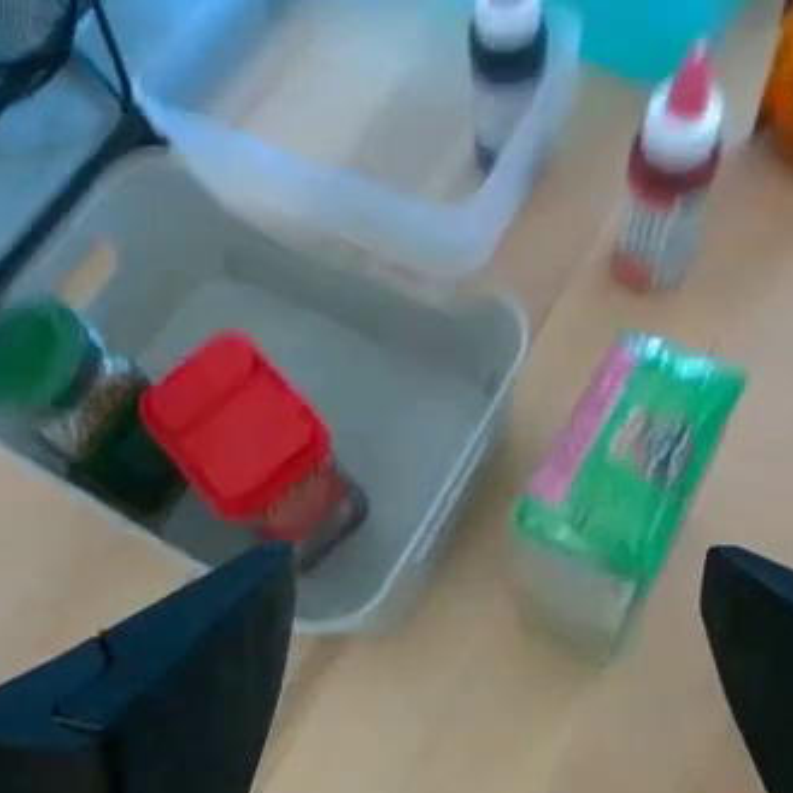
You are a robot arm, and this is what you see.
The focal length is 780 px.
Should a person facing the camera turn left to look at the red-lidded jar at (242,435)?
no
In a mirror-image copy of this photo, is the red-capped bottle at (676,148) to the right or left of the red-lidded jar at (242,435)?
left
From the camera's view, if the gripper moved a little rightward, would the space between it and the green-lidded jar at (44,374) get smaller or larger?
larger
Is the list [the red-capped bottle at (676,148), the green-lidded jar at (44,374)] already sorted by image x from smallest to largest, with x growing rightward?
no
